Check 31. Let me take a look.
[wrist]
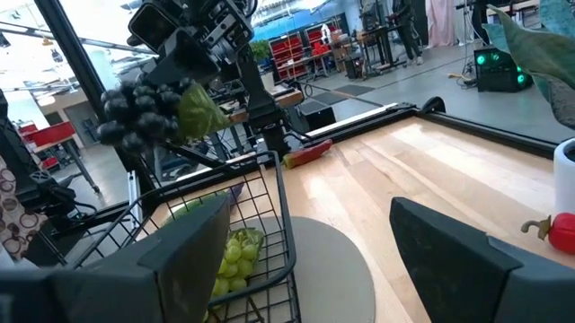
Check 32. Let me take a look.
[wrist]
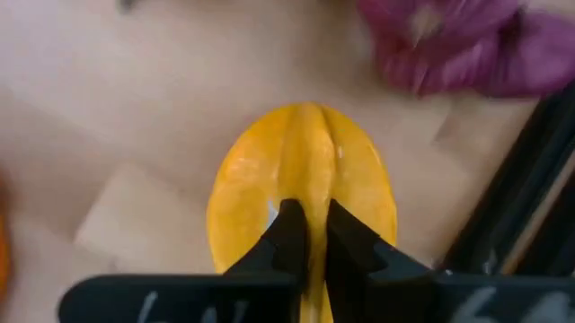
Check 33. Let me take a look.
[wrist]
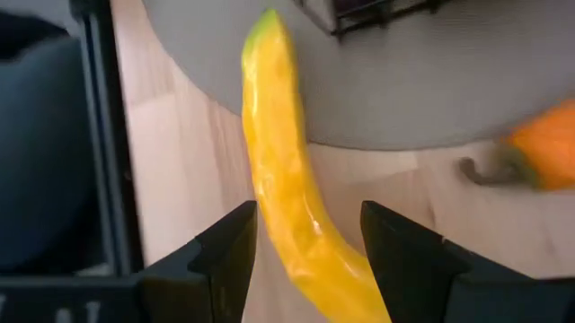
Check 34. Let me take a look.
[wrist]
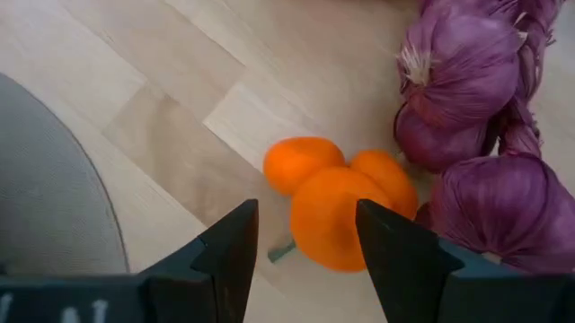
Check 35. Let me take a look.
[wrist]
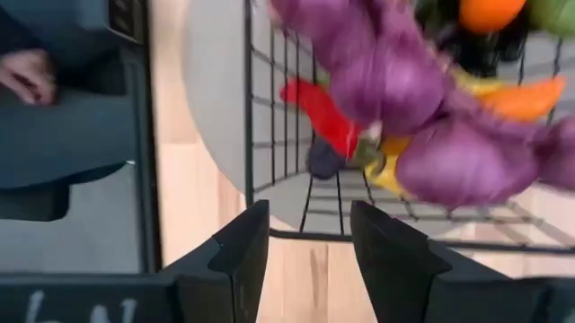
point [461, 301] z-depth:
0.05 m
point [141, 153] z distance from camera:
0.33 m
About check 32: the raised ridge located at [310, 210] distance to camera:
0.09 m
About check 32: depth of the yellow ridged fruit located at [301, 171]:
0.10 m
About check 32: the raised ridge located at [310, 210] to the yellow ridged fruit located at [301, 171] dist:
0.02 m
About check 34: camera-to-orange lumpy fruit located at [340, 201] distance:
0.12 m
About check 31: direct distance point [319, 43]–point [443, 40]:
2.18 m
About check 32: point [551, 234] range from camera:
0.19 m
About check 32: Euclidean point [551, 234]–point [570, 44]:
0.12 m
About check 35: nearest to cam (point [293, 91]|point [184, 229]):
Point [293, 91]
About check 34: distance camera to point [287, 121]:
0.20 m
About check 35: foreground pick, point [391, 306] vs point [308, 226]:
Point [391, 306]
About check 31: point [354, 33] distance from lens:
5.19 m
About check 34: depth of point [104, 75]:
0.20 m
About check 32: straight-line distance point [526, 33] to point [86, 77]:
0.21 m
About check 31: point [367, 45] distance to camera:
5.22 m
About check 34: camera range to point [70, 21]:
0.21 m
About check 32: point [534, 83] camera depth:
0.15 m
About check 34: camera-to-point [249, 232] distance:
0.08 m
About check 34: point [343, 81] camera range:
0.20 m
